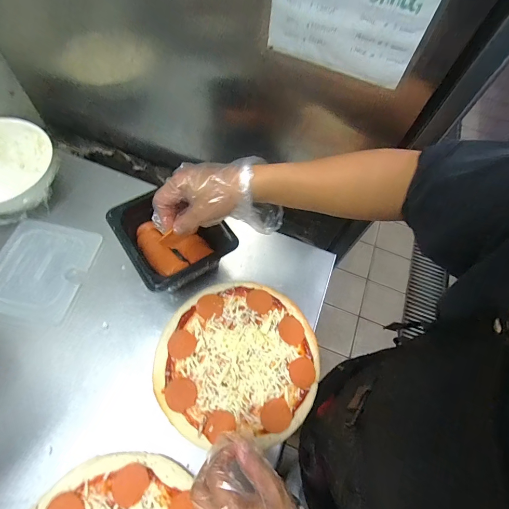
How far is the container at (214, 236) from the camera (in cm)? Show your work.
Edges: (149, 191), (200, 276)
True span ≈ 17.1 cm
Apparent span = √((200 - 149)² + (276 - 191)²) = 99 px
Focal length ≈ 300 px
Depth = focal length × true span / apparent span = 300 × 17.1 / 99 = 51.8 cm
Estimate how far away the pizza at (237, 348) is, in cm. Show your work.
Edges: (263, 285), (263, 449)
True span ≈ 26.9 cm
Apparent span = 449 - 285 = 164 px
Depth = focal length × true span / apparent span = 300 × 26.9 / 164 = 49.2 cm
